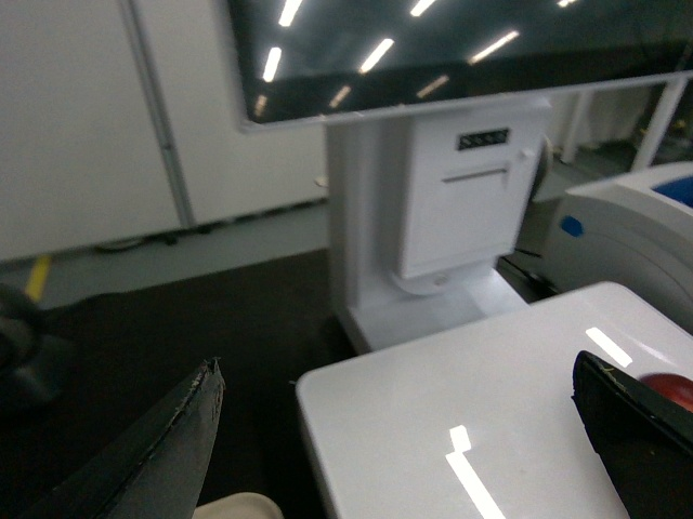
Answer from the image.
The front-to-back separation from point 200,430 back to point 293,316 is 17.8 inches.
Of point 350,147 and point 637,265, the one farther from the camera is point 637,265.
Out of point 384,317 and point 86,314, closest to the camera is point 384,317.
From the viewpoint of this photo, point 341,353 is 19.3 inches away.
Measured in 3D, the distance from point 637,265 to point 341,353 is 12.6 inches.
In the real scene, point 86,314 and point 384,317 are separated by 15.1 inches, point to point.
